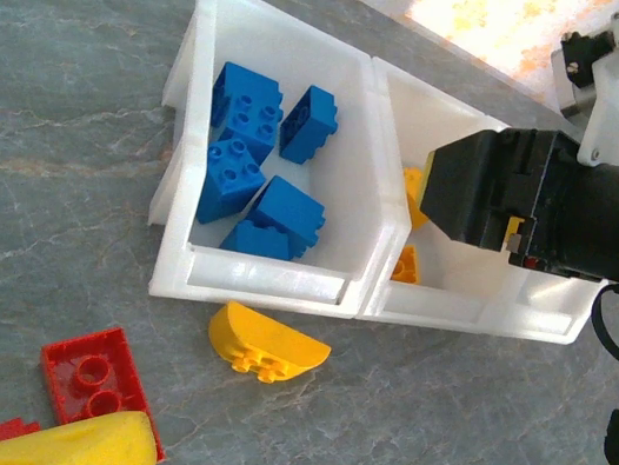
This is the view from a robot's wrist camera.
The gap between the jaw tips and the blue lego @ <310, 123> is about 26.2 centimeters.
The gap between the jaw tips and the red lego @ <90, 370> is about 16.7 centimeters.
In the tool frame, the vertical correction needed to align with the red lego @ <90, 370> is 6.0 centimeters down.
